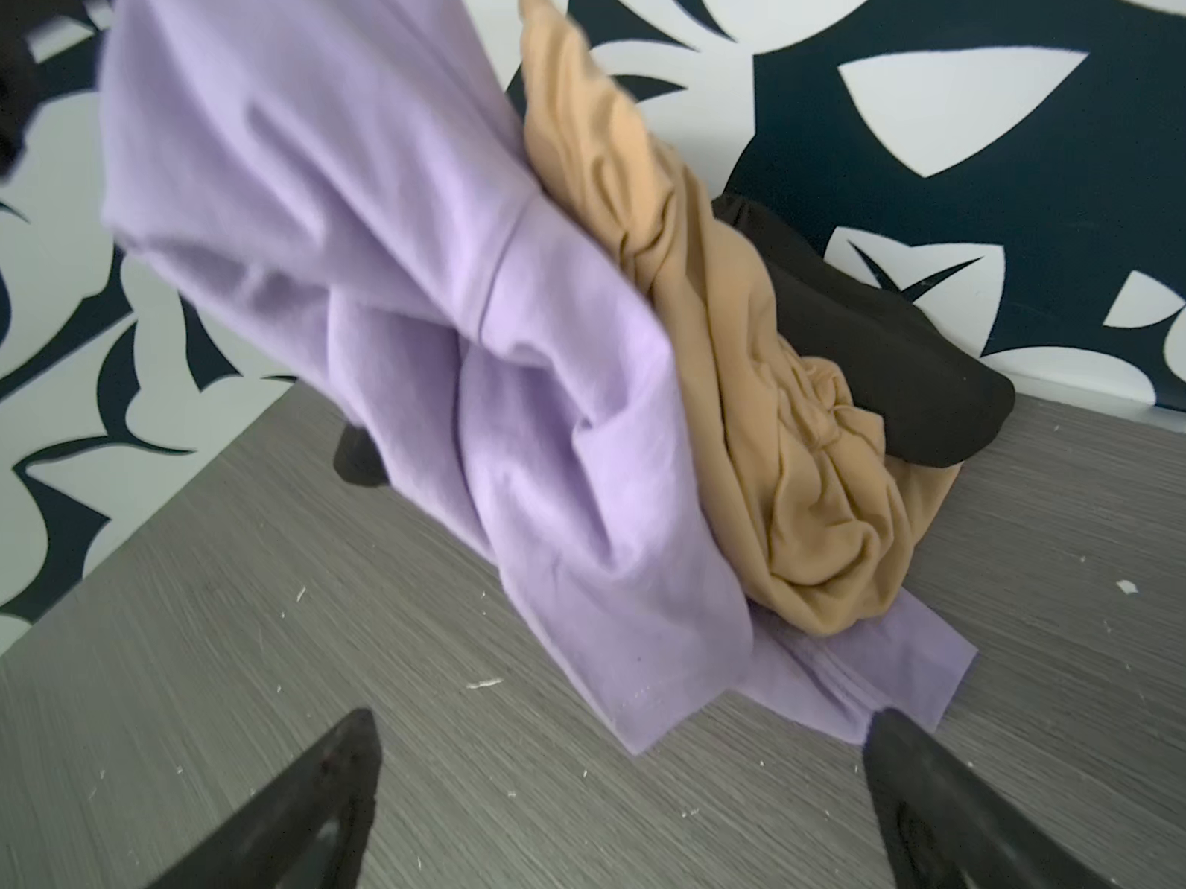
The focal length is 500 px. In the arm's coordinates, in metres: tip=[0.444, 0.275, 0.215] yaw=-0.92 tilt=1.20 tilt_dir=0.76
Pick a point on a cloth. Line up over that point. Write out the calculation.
Cloth: pixel (323, 189)
Spot straight below the gripper: (732, 837)
Gap right in the picture ≈ -0.054 m
Gap up in the picture ≈ 0.095 m
Picture right, in the arm's axes = (cos(yaw), sin(yaw)) = (cos(-0.92), sin(-0.92)) = (0.606, -0.796)
Picture up, in the arm's axes = (-sin(yaw), cos(yaw)) = (0.796, 0.606)
Move = gap right × picture right + gap up × picture up = -0.054 × (0.606, -0.796) + 0.095 × (0.796, 0.606) = (0.043, 0.101) m
Goal = tip + move = (0.444, 0.275) + (0.043, 0.101) = (0.487, 0.376) m
Distance to move = √(0.043² + 0.101²) = 0.110 m
Lined up before the move (within 0.02 m)? 0.110 ≥ 0.02, so no
